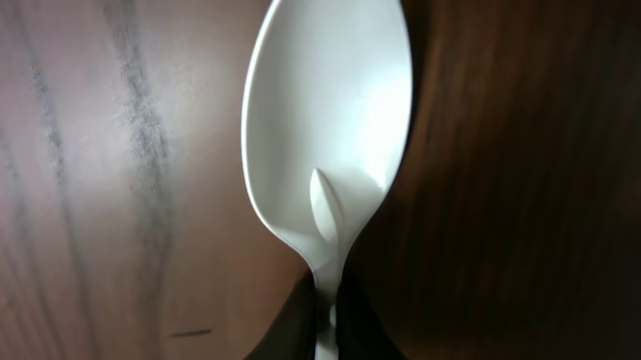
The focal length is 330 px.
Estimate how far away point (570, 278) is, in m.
0.095
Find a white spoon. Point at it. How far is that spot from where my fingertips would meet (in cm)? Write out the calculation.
Where the fingertips would meet: at (319, 295), depth ≈ 9.5 cm
White spoon: at (328, 99), depth ≈ 7.7 cm
Forward = object depth - fingertip depth = 7.7 - 9.5 = -1.8 cm
Right of the fingertips ≈ 0.2 cm
Down from the fingertips ≈ -5.3 cm
Straight-line distance = √(forward² + right² + down²) = √((-1.8)² + 0.2² + (-5.3)²) = 5.6 cm
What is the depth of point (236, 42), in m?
0.073
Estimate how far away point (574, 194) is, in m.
0.085
